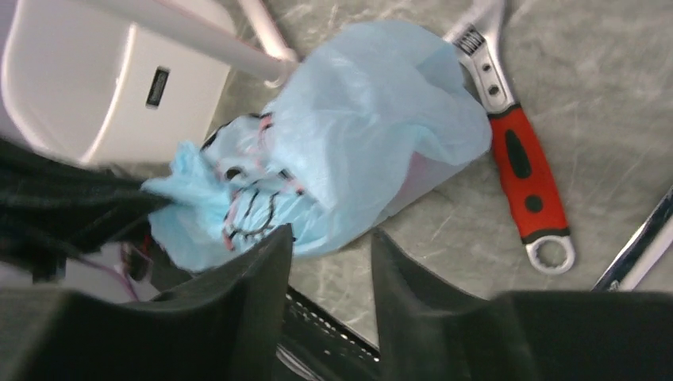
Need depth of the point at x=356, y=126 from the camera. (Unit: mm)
About 167 millimetres.
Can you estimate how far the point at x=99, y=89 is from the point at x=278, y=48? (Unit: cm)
About 40.8 centimetres.
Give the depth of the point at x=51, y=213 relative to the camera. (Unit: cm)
About 23.2 centimetres.
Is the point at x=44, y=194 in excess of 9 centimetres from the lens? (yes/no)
Yes.
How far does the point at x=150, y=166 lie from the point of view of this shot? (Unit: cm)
About 52.5 centimetres.
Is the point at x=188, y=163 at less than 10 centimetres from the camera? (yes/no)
No.
